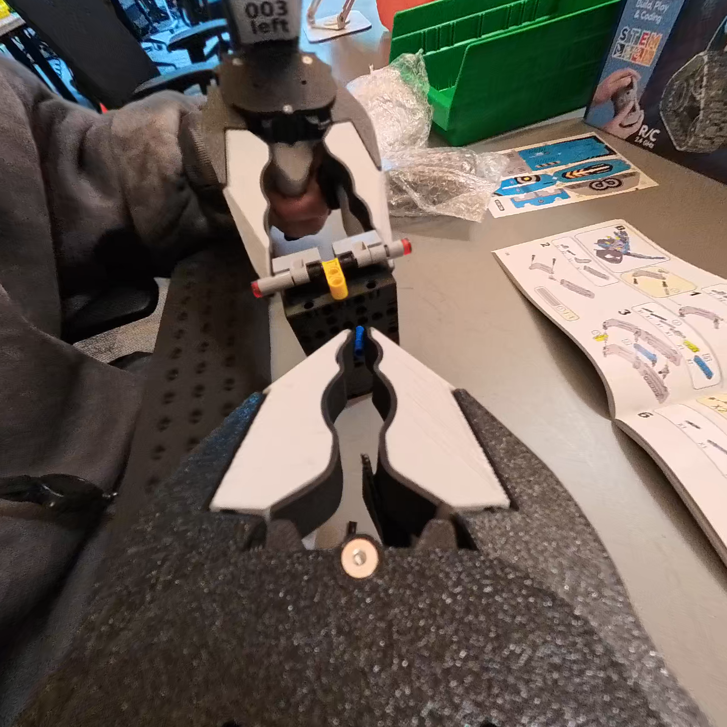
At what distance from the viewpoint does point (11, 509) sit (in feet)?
0.558

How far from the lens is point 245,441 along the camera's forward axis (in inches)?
3.08

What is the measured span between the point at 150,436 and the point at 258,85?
24.1 cm

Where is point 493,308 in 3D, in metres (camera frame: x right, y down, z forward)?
(0.112, -0.048, 0.262)

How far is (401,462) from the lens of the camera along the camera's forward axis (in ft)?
0.238

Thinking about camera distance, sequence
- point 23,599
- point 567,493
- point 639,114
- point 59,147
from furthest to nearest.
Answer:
point 639,114, point 59,147, point 23,599, point 567,493

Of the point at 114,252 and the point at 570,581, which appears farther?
the point at 114,252

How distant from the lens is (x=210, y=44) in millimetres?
1183

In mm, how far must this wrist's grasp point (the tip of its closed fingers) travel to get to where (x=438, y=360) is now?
109

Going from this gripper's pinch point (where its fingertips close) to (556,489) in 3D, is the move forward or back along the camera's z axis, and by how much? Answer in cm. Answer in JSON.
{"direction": "back", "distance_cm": 8.6}

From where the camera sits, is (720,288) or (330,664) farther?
(720,288)

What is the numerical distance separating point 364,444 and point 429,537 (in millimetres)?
159

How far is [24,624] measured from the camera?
177mm

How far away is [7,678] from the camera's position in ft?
0.554

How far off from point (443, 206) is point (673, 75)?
0.257 meters

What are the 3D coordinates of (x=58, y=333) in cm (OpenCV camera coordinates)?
(-26.6, -2.7, 26.6)

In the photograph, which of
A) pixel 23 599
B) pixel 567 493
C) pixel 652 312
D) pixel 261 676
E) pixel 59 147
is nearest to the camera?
pixel 261 676

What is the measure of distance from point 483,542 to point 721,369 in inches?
9.80

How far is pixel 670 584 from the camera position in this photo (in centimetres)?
15.4

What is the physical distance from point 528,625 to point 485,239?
32.8cm

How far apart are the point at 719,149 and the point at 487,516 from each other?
458 mm

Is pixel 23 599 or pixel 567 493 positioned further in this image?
pixel 23 599

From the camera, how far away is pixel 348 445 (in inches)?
8.49

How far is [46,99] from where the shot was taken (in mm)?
270

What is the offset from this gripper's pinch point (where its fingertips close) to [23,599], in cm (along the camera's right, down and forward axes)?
(-18.6, 14.5, 1.5)

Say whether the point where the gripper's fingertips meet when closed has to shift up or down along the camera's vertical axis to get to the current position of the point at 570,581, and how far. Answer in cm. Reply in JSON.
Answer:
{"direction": "down", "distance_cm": 5.2}

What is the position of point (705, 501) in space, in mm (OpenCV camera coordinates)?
(177, 72, 158)
